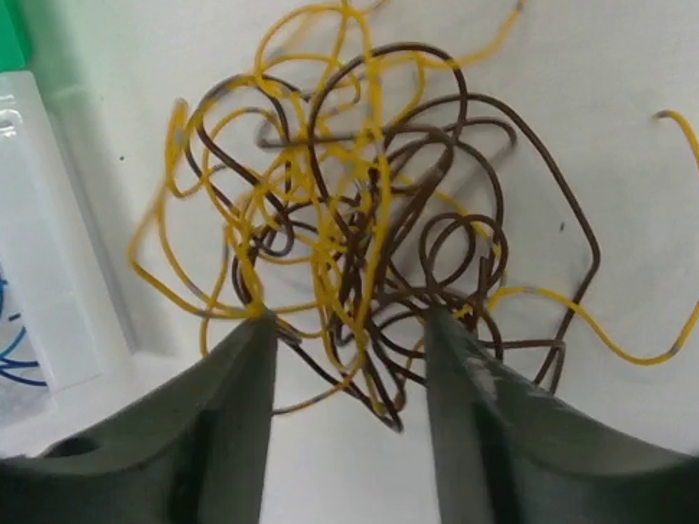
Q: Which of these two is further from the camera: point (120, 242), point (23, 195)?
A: Point (120, 242).
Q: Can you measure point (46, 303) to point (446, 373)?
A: 6.2 inches.
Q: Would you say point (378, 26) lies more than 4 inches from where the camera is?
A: Yes.
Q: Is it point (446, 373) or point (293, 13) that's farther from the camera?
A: Point (293, 13).
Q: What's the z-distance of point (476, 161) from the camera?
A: 6.5 inches.
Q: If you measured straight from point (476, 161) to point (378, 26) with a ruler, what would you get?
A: 1.8 inches.
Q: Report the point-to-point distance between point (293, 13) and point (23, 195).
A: 4.2 inches.
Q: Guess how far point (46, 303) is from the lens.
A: 8.3 inches.
